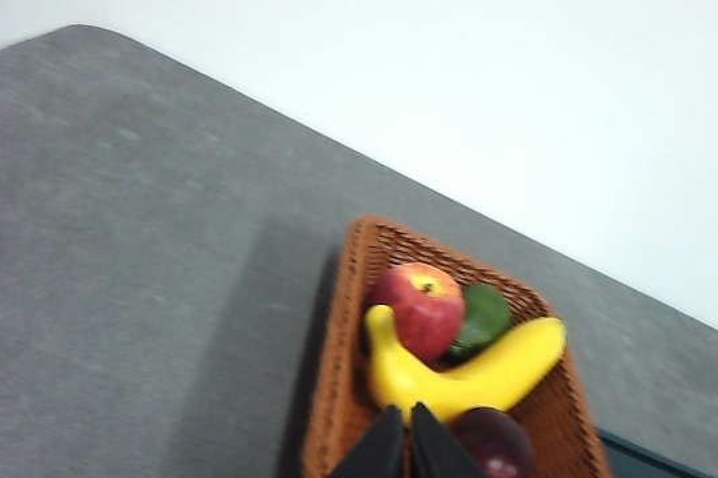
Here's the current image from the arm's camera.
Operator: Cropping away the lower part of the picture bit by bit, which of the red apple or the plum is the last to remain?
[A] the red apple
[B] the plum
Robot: [A] the red apple
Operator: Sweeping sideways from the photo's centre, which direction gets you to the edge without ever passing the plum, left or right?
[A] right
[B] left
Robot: [B] left
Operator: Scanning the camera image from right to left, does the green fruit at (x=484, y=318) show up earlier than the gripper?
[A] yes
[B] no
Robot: [A] yes
